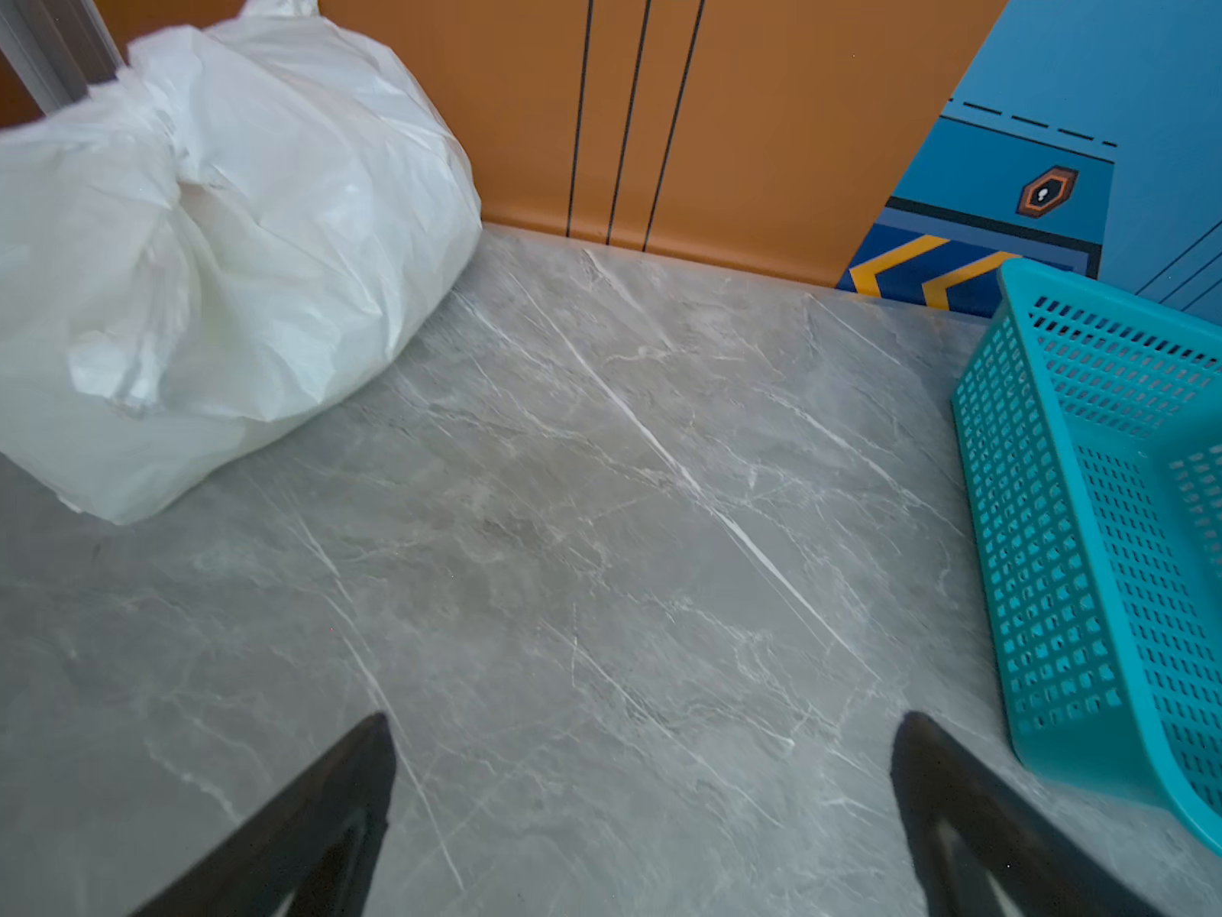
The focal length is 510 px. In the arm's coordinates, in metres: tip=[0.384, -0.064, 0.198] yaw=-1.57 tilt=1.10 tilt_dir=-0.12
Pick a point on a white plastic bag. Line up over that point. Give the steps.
White plastic bag: pixel (143, 319)
Spot straight below the gripper: (560, 801)
Error right in the picture: about -0.159 m
Error up in the picture: about 0.115 m
Picture right, in the arm's axes = (cos(yaw), sin(yaw)) = (cos(-1.57), sin(-1.57)) = (0.001, -1.000)
Picture up, in the arm's axes = (-sin(yaw), cos(yaw)) = (1.000, 0.001)
Move = error right * picture right + error up * picture up = -0.159 * (0.001, -1.000) + 0.115 * (1.000, 0.001) = (0.115, 0.159) m
Goal = tip + move = (0.384, -0.064) + (0.115, 0.159) = (0.499, 0.095) m
Distance to move = sqrt(0.115^2 + 0.159^2) = 0.196 m
Lined up to begin with (within 0.02 m)? 0.196 >= 0.02, so no
